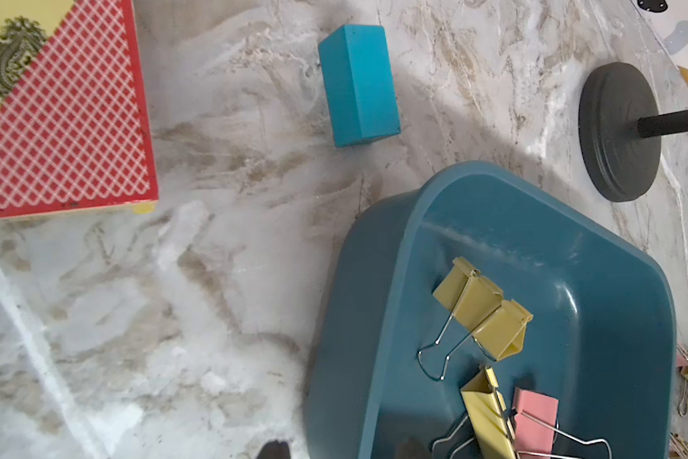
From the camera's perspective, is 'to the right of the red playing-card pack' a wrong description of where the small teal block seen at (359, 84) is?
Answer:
no
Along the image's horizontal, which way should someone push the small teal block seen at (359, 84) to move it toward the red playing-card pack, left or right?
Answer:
left
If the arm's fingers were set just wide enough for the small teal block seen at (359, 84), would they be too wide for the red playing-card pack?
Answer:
no
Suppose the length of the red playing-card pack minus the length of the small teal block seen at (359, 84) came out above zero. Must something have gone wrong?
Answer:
no
